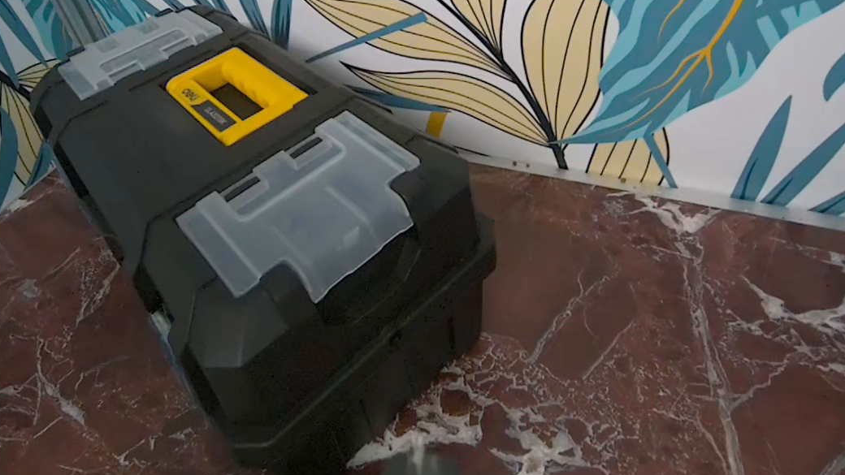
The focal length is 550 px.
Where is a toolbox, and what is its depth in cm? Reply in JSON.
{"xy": [296, 235], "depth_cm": 30.2}
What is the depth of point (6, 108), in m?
0.714
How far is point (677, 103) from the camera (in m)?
0.516
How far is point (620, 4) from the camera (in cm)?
48.4
